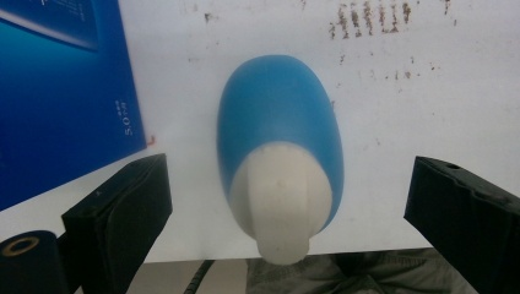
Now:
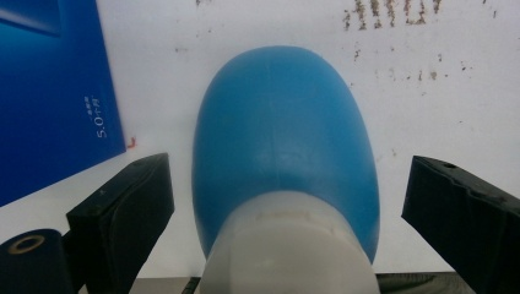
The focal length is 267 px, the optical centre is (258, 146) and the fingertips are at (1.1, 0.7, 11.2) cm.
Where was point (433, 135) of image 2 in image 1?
[410, 126]
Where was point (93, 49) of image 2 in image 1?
[120, 61]
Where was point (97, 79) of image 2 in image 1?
[123, 85]
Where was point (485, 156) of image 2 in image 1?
[456, 143]
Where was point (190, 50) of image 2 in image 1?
[201, 60]
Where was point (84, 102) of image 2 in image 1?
[114, 105]
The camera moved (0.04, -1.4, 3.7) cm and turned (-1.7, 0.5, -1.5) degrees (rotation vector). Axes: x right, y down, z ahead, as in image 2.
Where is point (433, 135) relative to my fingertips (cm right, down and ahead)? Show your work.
In image 1: (410, 126)
Lens distortion: small
Without the rotation = (410, 126) rotated by (1.7, -0.5, 1.5) degrees = (408, 122)
Parallax in x = 408 - 433 = -25 px
Pixels from centre = 408 - 258 = 150 px
Depth = (focal length * move right - pixels from centre * move ahead) / parallax = (267 * 0.04 - 150 * 3.7) / (-25) = (10.68 - 555) / (-25) = -544.32 / (-25) = 21.8 cm
Right of the camera = (x - centre x) * depth / focal length = (433 - 258) * 21.8 / 267 = 14.3 cm
Down from the camera = (y - centre y) * depth / focal length = (135 - 146) * 21.8 / 267 = -0.9 cm
From the fingertips = (right, down, depth) - fingertips = (14.3, -0.9, 21.8) - (1.1, 0.7, 11.2) = (13.2, -1.6, 10.6) cm
Would the fingertips close on that exact spot? no
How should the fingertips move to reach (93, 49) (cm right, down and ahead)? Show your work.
In image 1: (120, 61)
Lens distortion: small
Without the rotation = (120, 61) rotated by (1.7, -0.5, 1.5) degrees = (118, 48)
Parallax in x = 118 - 93 = 25 px
Pixels from centre = 118 - 258 = -140 px
Depth = (focal length * move right - pixels from centre * move ahead) / parallax = (267 * 0.04 - (-140) * 3.7) / 25 = (10.68 - (-518)) / 25 = 528.68 / 25 = 21.1 cm
Right of the camera: about -13.2 cm
Down from the camera: about -7.8 cm
From the fingertips = (right, down, depth) - fingertips = (-13.2, -7.8, 21.1) - (1.1, 0.7, 11.2) = (-14.3, -8.5, 9.9) cm
Would the fingertips close on that exact spot? no
